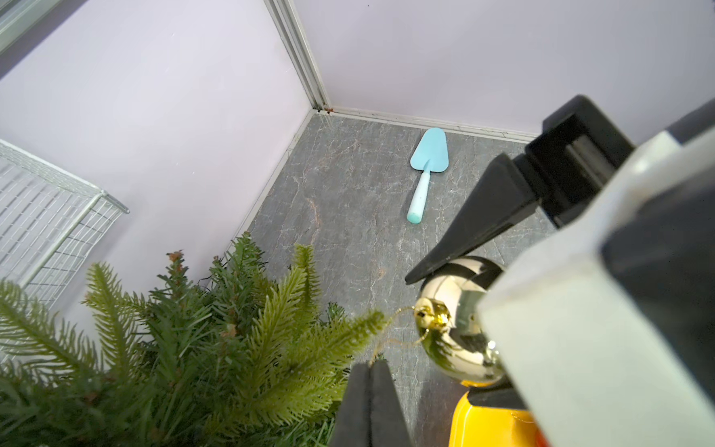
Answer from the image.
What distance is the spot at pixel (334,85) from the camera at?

654 millimetres.

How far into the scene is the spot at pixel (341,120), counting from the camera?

659 millimetres.

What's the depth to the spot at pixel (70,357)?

151 millimetres.

